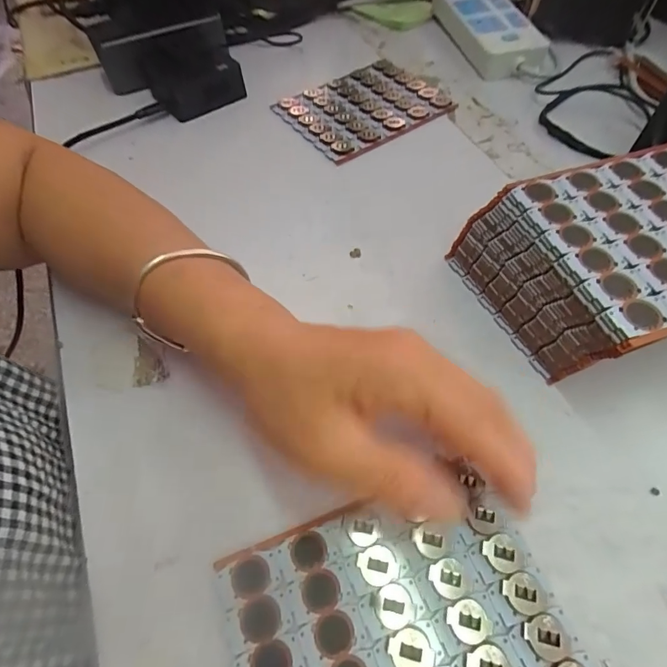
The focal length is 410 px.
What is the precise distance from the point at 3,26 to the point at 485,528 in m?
2.29

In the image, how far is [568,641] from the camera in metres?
0.19

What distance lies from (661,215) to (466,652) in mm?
248

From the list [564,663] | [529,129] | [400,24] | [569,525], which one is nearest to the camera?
[564,663]

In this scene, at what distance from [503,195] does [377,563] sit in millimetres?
216

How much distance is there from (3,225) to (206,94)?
248mm

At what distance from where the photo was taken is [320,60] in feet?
1.66

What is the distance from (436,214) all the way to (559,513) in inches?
12.39

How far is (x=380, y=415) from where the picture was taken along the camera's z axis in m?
0.16

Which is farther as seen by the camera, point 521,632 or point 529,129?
point 529,129

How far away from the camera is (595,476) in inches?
8.97

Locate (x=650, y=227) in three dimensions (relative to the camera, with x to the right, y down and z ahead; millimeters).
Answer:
(175, -59, 224)

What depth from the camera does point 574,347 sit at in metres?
0.23

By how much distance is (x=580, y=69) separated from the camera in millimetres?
430

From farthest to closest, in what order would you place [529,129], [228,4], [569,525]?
[228,4], [529,129], [569,525]

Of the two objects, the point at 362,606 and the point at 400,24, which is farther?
the point at 400,24

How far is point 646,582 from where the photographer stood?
202 mm

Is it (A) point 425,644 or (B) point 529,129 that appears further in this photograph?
(B) point 529,129

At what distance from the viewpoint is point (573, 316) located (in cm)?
21.9

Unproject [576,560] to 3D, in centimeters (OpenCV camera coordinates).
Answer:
(12.3, 11.4, 20.8)

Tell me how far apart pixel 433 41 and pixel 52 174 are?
448 mm

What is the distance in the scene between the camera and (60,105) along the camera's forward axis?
0.45 m

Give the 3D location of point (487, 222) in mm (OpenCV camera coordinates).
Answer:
(97, -70, 257)
